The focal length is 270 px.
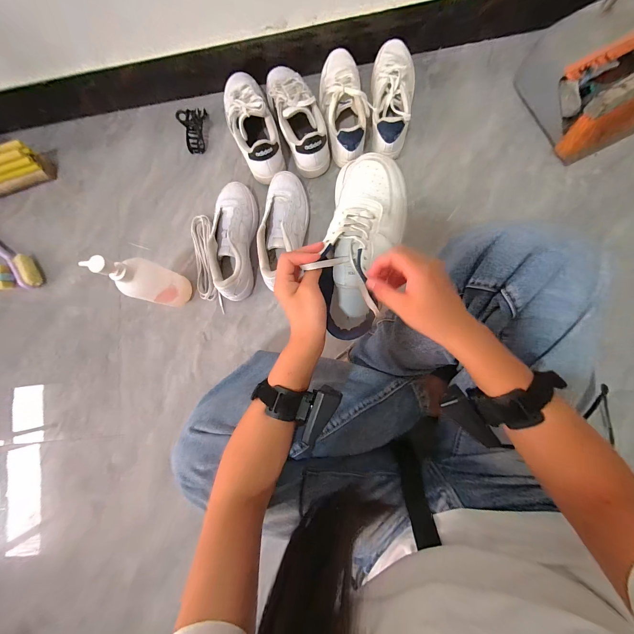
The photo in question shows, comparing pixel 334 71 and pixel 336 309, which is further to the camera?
pixel 334 71

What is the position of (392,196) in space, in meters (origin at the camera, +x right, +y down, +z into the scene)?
(0.099, -0.158, 0.355)

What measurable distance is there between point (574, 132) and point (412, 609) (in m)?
0.794

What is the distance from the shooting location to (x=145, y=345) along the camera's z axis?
2.029 ft

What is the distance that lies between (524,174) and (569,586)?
676mm

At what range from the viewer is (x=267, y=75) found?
626 millimetres

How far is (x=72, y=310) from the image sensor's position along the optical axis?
67.0cm

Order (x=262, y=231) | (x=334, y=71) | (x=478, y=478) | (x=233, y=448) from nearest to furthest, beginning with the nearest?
(x=233, y=448), (x=478, y=478), (x=262, y=231), (x=334, y=71)

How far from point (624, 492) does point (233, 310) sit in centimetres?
61.3

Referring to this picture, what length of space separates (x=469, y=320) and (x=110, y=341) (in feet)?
2.407

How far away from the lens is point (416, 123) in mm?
616

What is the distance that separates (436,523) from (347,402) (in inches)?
7.16

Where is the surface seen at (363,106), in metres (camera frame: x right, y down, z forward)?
(0.093, -0.419, 0.540)

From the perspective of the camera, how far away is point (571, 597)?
0.253 meters

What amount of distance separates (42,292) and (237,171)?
0.570m

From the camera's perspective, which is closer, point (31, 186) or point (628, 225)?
point (628, 225)

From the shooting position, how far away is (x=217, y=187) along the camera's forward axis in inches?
25.50

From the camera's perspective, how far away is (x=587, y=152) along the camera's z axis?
555 millimetres

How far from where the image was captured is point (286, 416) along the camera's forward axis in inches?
12.41

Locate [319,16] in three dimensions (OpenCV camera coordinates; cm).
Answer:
(0.5, -60.4, 54.3)

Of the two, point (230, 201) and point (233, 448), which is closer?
point (233, 448)

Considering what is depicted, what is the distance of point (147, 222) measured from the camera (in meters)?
0.657

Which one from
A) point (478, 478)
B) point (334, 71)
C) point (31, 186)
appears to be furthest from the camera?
point (31, 186)
